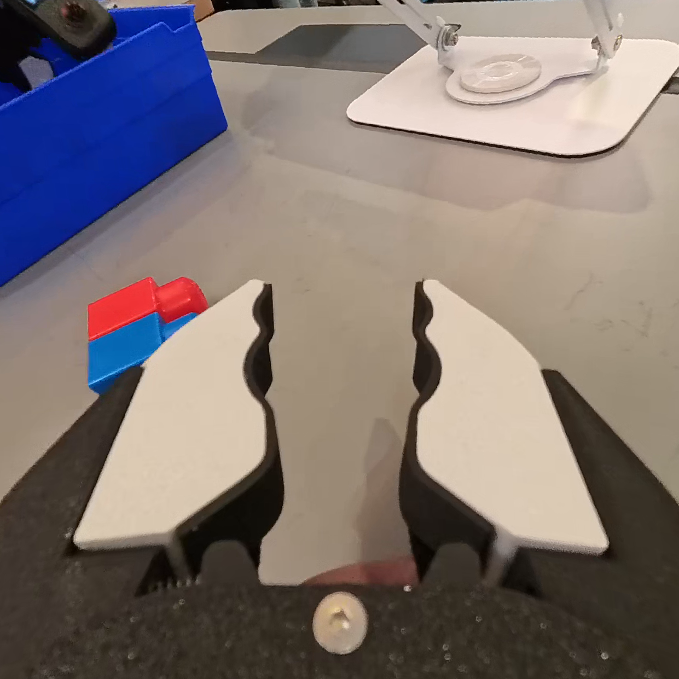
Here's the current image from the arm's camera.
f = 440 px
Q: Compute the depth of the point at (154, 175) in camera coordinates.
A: 396 mm
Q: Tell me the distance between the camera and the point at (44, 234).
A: 349 mm
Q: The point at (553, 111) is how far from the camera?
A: 303 mm
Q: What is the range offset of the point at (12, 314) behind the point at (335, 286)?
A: 63 mm
